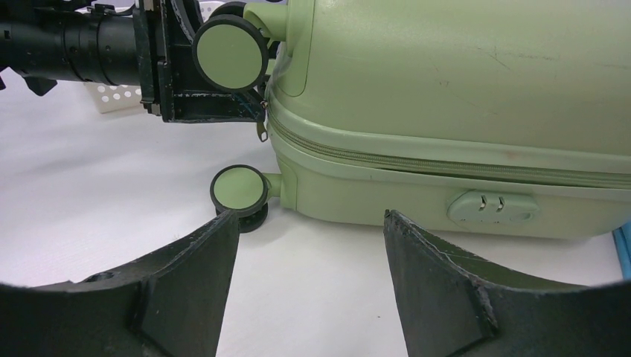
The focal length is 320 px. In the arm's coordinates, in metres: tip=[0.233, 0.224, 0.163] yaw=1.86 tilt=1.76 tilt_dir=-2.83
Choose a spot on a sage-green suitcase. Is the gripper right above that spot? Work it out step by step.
Sage-green suitcase: at (450, 102)
Going straight down, the gripper lands at: (286, 354)
Gap right in the picture ≈ 0.096 m
Gap up in the picture ≈ 0.106 m
Picture right, in the arm's axes = (cos(yaw), sin(yaw)) = (cos(1.86), sin(1.86)) = (-0.285, 0.958)
Picture up, in the arm's axes = (-sin(yaw), cos(yaw)) = (-0.958, -0.285)
Move = gap right × picture right + gap up × picture up = 0.096 × (-0.285, 0.958) + 0.106 × (-0.958, -0.285) = (-0.129, 0.062) m
New position = tip + move = (0.233, 0.224) + (-0.129, 0.062) = (0.104, 0.286) m
Distance to move = √((-0.129)² + 0.062²) = 0.143 m
Lined up (within 0.02 m)? 0.143 ≥ 0.02, so no
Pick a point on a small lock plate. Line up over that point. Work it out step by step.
Small lock plate: at (481, 207)
Going straight down, the gripper lands at: (286, 354)
Gap right in the picture ≈ 0.161 m
Gap up in the picture ≈ 0.099 m
Picture right, in the arm's axes = (cos(yaw), sin(yaw)) = (cos(1.86), sin(1.86)) = (-0.285, 0.958)
Picture up, in the arm's axes = (-sin(yaw), cos(yaw)) = (-0.958, -0.285)
Move = gap right × picture right + gap up × picture up = 0.161 × (-0.285, 0.958) + 0.099 × (-0.958, -0.285) = (-0.141, 0.126) m
New position = tip + move = (0.233, 0.224) + (-0.141, 0.126) = (0.092, 0.350) m
Distance to move = √((-0.141)² + 0.126²) = 0.189 m
Lined up already (within 0.02 m)? 0.189 ≥ 0.02, so no
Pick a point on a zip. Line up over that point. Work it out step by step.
Zip: at (478, 171)
Going straight down, the gripper lands at: (286, 354)
Gap right in the picture ≈ 0.141 m
Gap up in the picture ≈ 0.101 m
Picture right, in the arm's axes = (cos(yaw), sin(yaw)) = (cos(1.86), sin(1.86)) = (-0.285, 0.958)
Picture up, in the arm's axes = (-sin(yaw), cos(yaw)) = (-0.958, -0.285)
Move = gap right × picture right + gap up × picture up = 0.141 × (-0.285, 0.958) + 0.101 × (-0.958, -0.285) = (-0.137, 0.106) m
New position = tip + move = (0.233, 0.224) + (-0.137, 0.106) = (0.096, 0.330) m
Distance to move = √((-0.137)² + 0.106²) = 0.173 m
Lined up already (within 0.02 m)? 0.173 ≥ 0.02, so no
